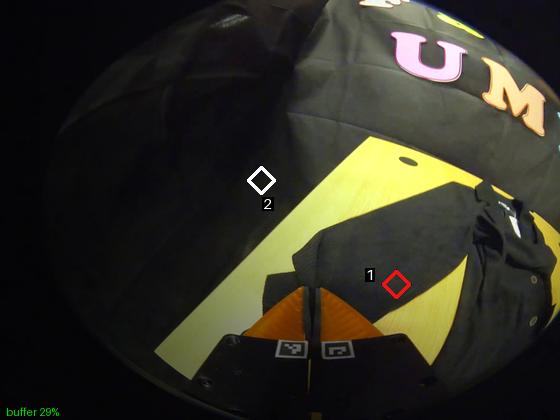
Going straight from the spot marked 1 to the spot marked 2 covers 70.5 cm.
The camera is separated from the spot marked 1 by 13.8 cm.
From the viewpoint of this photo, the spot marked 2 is 77.8 cm away.
